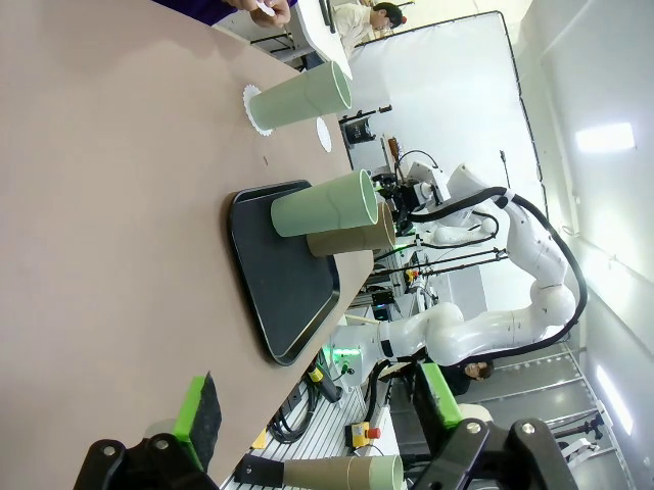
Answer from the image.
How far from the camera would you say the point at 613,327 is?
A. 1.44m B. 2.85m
B. 2.85m
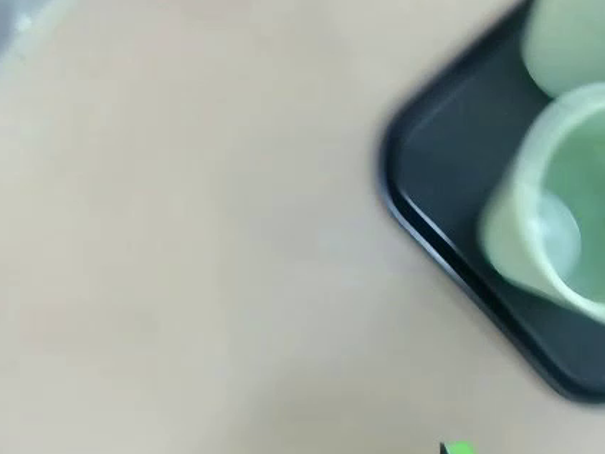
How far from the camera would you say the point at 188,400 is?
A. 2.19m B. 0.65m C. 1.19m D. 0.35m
D. 0.35m
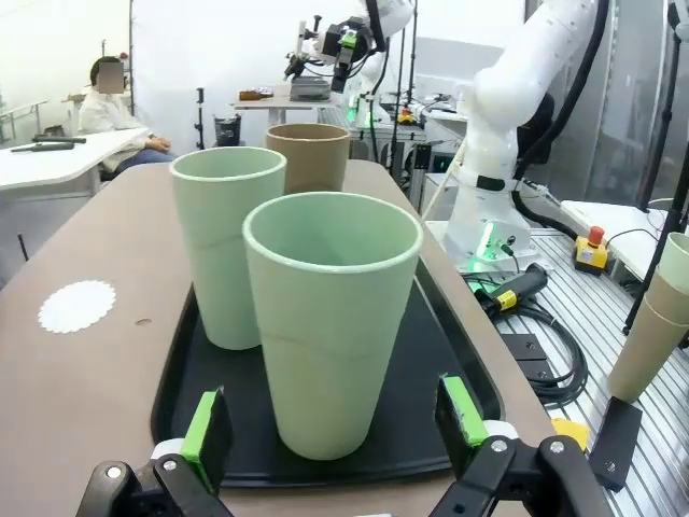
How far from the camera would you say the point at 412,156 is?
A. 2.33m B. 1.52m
A. 2.33m
